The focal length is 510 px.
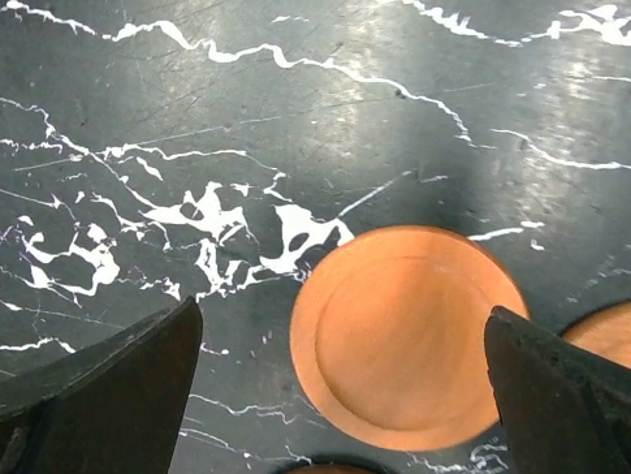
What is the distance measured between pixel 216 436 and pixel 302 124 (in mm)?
135

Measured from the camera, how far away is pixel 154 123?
195 millimetres

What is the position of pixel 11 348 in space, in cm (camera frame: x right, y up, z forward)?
(-13.2, -4.8, 22.6)

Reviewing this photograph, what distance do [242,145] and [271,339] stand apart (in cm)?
7.6

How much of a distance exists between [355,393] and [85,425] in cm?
12.4

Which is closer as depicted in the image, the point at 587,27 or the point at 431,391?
the point at 587,27

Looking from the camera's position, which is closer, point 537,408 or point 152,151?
point 537,408

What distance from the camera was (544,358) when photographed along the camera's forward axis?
0.101m

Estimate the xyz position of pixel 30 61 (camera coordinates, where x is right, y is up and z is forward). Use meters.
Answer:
(-0.107, 0.066, 0.199)

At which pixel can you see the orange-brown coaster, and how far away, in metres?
(407,335), 0.188 metres

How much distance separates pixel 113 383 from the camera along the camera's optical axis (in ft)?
0.319

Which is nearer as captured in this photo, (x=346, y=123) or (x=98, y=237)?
(x=346, y=123)

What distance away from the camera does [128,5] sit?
7.40 inches

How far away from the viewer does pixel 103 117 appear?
7.79 inches

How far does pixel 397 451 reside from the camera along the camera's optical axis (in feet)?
0.669

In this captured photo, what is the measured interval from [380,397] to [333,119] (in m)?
0.106

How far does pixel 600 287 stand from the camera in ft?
0.583

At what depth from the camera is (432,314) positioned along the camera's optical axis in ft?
0.605
